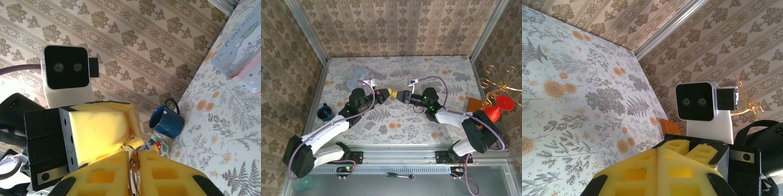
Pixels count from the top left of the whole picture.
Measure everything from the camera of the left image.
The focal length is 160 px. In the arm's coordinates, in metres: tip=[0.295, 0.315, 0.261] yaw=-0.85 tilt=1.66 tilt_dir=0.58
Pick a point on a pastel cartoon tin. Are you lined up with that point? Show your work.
Pastel cartoon tin: pixel (240, 49)
Going straight down, the gripper lands at: (133, 158)
Offset right in the image: about 0.177 m
Offset up in the image: about 0.259 m
Image right, in the arm's axes = (cos(yaw), sin(yaw)) = (cos(-0.85), sin(-0.85)) = (0.660, -0.751)
Image up, in the arm's axes = (-sin(yaw), cos(yaw)) = (0.751, 0.660)
Move = offset right * image right + offset up * image up = 0.177 * (0.660, -0.751) + 0.259 * (0.751, 0.660) = (0.311, 0.038) m
Goal = tip + move = (0.295, 0.315) + (0.311, 0.038) = (0.606, 0.353) m
Distance to move = sqrt(0.311^2 + 0.038^2) = 0.313 m
Lined up (within 0.02 m)? 0.313 >= 0.02, so no
